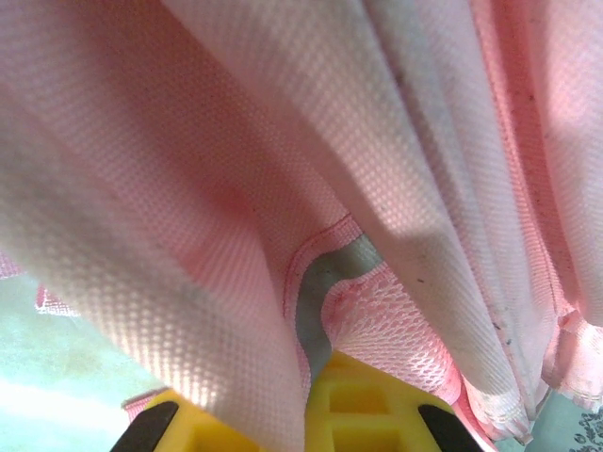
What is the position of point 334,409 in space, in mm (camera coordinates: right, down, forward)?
(7, 35, 71)

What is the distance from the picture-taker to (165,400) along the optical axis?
0.216 feet

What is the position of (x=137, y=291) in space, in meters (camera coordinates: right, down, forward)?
(-0.020, 0.008, 0.047)

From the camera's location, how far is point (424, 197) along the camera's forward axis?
0.196 ft

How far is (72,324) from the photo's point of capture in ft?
0.491

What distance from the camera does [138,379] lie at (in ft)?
0.559

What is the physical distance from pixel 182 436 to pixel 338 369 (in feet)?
0.110

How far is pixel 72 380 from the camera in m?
0.153

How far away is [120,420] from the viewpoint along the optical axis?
168mm

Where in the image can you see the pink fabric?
[236,282]

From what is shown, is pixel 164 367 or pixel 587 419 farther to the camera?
pixel 587 419

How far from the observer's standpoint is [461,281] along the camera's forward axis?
6.9 centimetres

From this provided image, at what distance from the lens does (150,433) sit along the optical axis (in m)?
0.056

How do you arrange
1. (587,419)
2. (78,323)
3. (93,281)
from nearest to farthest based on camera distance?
(93,281) → (78,323) → (587,419)

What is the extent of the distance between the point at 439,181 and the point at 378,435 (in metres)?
0.043

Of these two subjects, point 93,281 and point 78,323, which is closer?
point 93,281

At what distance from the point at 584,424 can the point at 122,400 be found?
72.5cm
